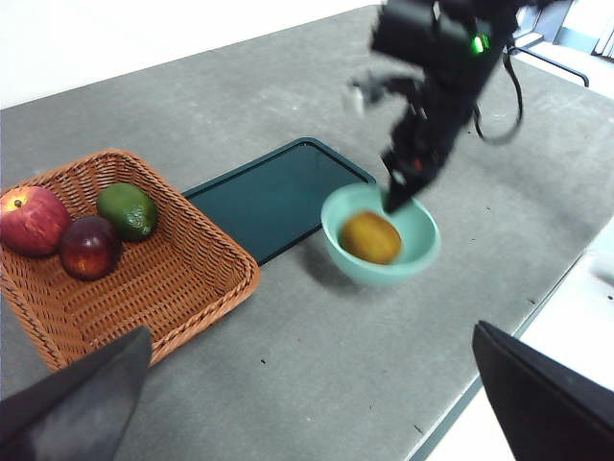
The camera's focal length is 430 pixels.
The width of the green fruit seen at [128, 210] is 0.050 m.
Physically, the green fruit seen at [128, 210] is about 0.075 m in length.
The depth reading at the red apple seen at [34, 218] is 0.450 m.
